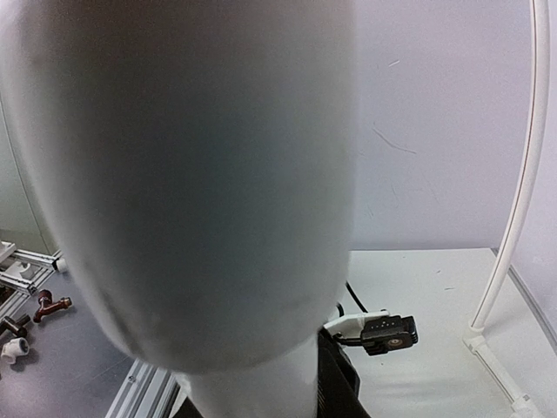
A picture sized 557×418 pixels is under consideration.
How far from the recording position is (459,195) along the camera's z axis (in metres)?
0.661

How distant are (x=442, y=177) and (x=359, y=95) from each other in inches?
11.27

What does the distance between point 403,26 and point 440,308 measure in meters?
0.594

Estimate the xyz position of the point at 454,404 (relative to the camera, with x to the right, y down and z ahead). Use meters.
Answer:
(0.283, 0.302, 0.337)

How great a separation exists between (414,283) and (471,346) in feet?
0.683

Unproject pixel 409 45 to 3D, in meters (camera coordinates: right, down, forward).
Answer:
(0.293, -0.349, 0.530)

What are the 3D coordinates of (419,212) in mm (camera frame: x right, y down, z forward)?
(371, 6, 698)

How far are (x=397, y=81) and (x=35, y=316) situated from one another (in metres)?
0.969

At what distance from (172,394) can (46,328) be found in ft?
1.178

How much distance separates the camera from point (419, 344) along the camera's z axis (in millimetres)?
459

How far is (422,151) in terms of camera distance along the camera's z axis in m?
0.629

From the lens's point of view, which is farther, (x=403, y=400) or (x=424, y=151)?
(x=424, y=151)

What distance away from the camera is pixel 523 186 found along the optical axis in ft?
0.975

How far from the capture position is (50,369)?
412 millimetres

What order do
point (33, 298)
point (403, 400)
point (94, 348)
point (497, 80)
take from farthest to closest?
point (33, 298), point (497, 80), point (94, 348), point (403, 400)

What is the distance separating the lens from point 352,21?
0.526 meters

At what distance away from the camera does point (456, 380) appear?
37.4cm

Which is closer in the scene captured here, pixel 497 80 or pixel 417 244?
pixel 497 80

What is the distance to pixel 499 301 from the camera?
0.510 metres

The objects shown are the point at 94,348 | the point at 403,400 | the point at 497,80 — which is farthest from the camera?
the point at 497,80

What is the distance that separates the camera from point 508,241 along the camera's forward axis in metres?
0.335

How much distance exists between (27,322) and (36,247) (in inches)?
52.82

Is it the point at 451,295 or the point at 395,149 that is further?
the point at 395,149
